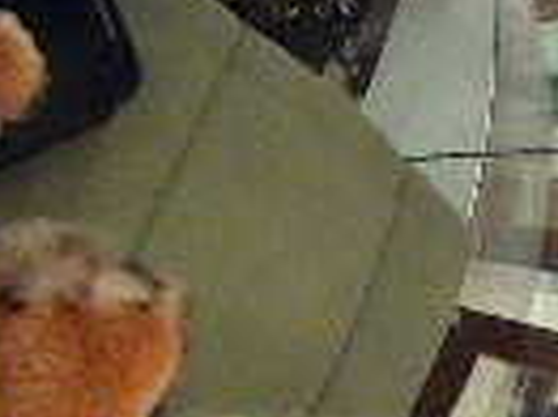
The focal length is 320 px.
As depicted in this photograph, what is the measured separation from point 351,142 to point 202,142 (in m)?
0.375

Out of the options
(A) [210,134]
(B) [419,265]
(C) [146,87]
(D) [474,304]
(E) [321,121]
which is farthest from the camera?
(D) [474,304]

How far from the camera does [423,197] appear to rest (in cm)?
95.2

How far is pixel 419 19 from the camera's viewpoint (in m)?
3.839

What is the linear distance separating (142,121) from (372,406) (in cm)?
99.1

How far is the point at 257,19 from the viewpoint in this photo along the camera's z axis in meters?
4.608

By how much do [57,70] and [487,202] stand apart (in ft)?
8.721

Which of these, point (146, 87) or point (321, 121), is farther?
point (321, 121)

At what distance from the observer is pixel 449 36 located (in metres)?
3.265

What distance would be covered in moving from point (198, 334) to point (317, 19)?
5770 millimetres

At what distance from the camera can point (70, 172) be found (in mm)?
411

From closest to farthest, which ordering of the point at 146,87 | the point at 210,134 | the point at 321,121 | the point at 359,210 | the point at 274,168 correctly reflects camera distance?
the point at 146,87, the point at 210,134, the point at 274,168, the point at 321,121, the point at 359,210

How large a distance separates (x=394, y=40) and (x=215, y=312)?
4.688m

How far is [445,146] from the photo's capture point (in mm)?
2760

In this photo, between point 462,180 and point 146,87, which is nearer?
point 146,87

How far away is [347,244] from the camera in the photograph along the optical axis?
75.5cm

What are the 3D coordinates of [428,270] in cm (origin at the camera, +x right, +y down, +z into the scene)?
(47.3, 18.8, 98.4)

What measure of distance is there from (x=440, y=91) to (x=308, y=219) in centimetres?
311.1

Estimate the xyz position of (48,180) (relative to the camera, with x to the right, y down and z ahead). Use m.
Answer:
(-0.335, -0.043, 0.391)

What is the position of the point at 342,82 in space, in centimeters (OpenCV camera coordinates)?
(114.2, -209.7, 532.0)

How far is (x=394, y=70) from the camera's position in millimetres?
3839

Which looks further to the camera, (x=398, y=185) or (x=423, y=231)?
(x=423, y=231)

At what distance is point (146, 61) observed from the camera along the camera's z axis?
476 mm
